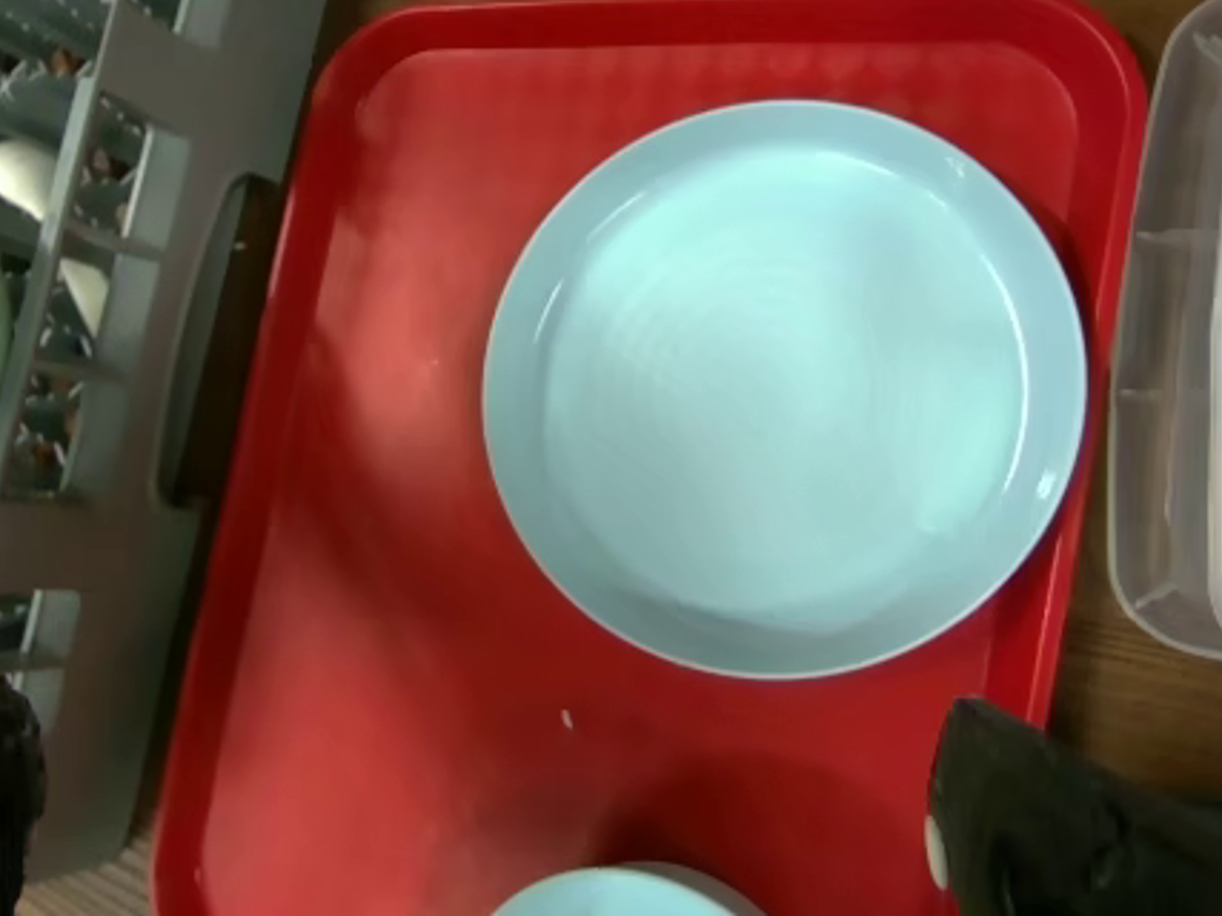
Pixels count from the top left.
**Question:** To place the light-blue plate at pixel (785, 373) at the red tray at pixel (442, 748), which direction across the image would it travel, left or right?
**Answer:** Left

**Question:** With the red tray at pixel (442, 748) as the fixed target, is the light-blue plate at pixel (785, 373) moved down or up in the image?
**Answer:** Down

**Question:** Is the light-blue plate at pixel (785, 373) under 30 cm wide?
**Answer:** Yes

